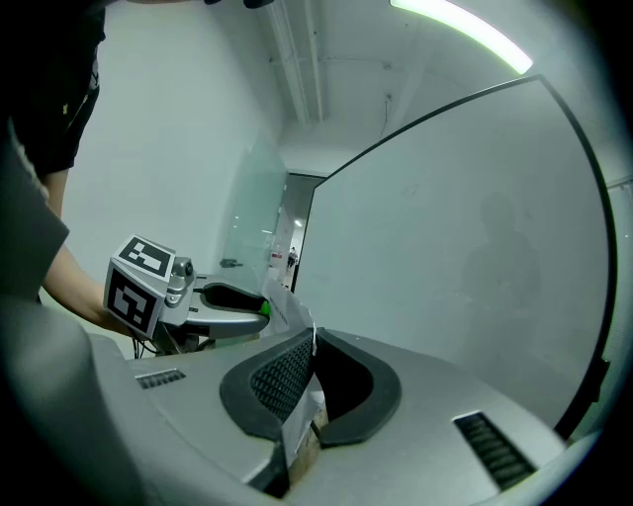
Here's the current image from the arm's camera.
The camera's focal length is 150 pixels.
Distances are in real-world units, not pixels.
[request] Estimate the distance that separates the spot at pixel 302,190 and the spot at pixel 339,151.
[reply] Somewhere around 81.2 centimetres.
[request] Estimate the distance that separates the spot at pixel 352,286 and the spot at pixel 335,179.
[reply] Somewhere around 56.2 centimetres.
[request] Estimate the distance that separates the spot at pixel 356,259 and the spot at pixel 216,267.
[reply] Somewhere around 135.8 centimetres.
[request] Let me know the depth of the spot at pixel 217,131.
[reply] Approximately 92.2 centimetres.
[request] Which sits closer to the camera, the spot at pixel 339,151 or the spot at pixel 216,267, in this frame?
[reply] It's the spot at pixel 216,267.
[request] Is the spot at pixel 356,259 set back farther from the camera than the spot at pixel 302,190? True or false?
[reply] False.
